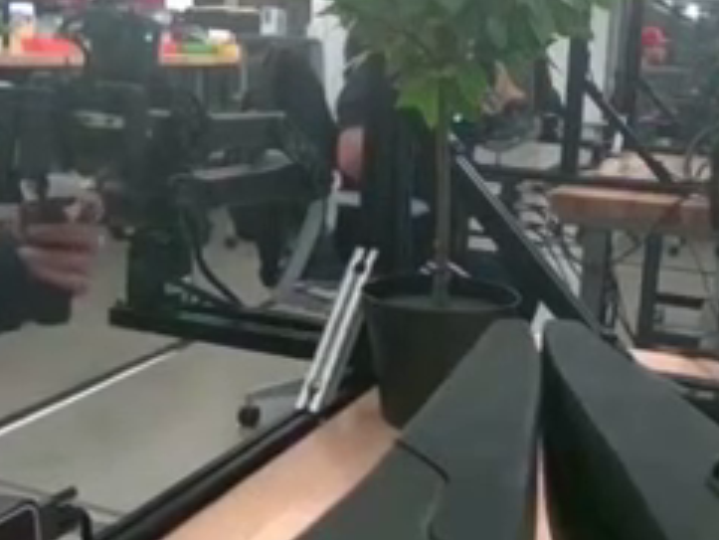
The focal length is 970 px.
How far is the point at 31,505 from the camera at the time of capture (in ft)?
1.554

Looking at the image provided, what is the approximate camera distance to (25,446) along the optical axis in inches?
100.14

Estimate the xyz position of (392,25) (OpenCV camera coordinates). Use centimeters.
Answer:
(2.2, -15.5, 61.0)

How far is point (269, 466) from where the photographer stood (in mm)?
653

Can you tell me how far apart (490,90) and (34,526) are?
1.197 feet

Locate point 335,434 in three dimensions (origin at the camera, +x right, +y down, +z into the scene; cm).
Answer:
(-1.5, 11.7, 70.8)

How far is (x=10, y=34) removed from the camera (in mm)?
3458

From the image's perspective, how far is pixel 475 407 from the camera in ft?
0.272

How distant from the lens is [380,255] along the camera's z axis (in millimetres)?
811

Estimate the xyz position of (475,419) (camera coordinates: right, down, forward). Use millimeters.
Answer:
(10, 12, 80)

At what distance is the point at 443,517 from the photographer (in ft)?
0.213

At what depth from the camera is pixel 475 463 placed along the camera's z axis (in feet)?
0.237

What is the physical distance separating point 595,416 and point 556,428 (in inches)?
0.50

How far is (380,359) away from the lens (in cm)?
71.4
